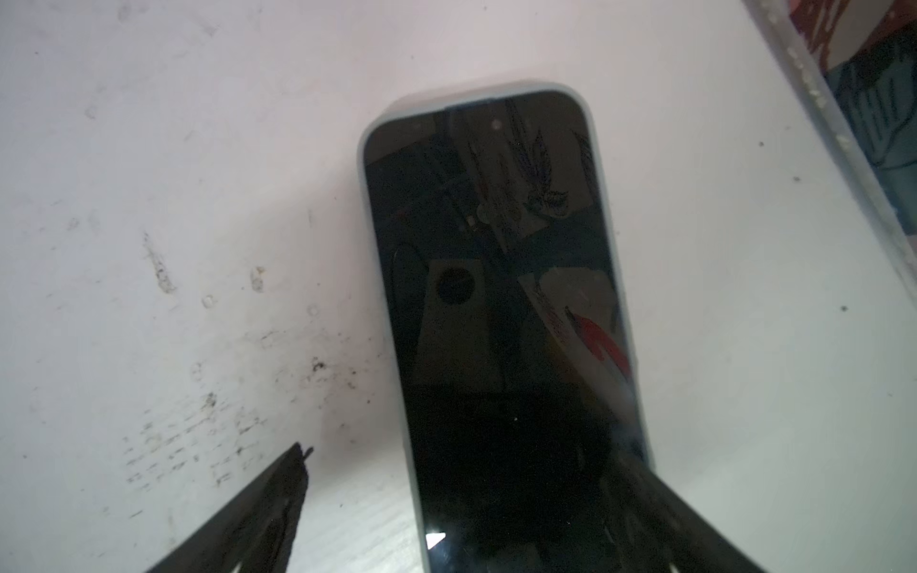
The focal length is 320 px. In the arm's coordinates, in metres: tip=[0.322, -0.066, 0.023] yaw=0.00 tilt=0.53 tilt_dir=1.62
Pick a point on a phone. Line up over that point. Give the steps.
Phone: at (488, 206)
Spot straight below the gripper: (454, 456)
Error right in the image ≈ 0.011 m
Error up in the image ≈ 0.072 m
Image right, in the arm's axes = (cos(yaw), sin(yaw)) = (cos(0.00), sin(0.00)) = (1.000, 0.000)
Image up, in the arm's axes = (-sin(yaw), cos(yaw)) = (0.000, 1.000)
Move = error right · image right + error up · image up = 0.011 · (1.000, 0.000) + 0.072 · (0.000, 1.000) = (0.011, 0.072) m
Goal = tip + move = (0.322, -0.066) + (0.011, 0.072) = (0.333, 0.006) m
Length of the move = √(0.011² + 0.072²) = 0.073 m
Lined up before the move (within 0.02 m)? 0.073 ≥ 0.02, so no
